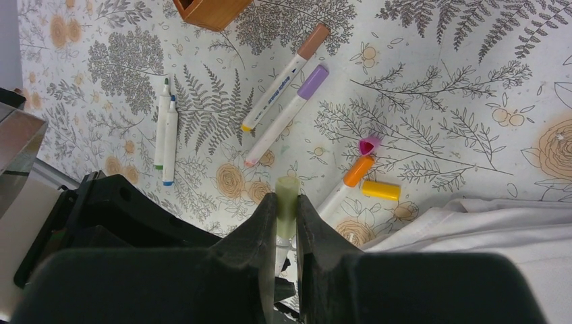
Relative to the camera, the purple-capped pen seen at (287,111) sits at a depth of 266 mm.
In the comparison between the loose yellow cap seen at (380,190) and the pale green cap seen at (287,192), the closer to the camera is the pale green cap.
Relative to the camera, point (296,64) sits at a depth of 256 mm.
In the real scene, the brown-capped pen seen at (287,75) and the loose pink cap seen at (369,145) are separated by 98 mm, point to point.
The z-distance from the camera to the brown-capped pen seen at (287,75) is 262 mm.
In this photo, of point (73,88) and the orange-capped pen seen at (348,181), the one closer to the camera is the orange-capped pen seen at (348,181).
